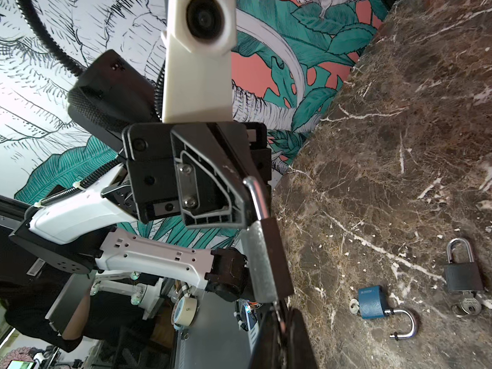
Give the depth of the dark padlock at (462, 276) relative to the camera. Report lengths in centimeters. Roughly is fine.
roughly 24 centimeters
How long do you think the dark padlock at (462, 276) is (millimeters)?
roughly 59 millimeters
